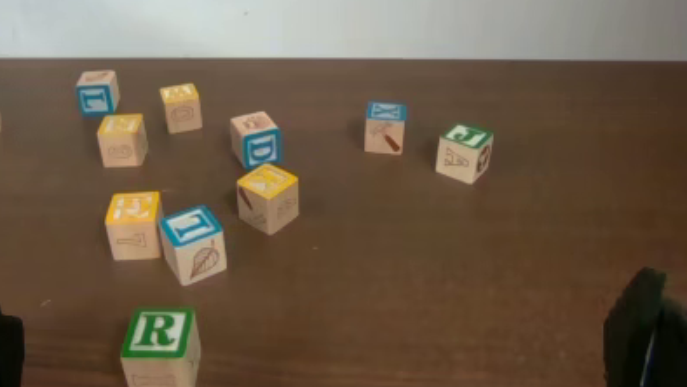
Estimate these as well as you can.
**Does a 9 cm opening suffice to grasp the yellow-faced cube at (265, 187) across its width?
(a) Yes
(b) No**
(a) Yes

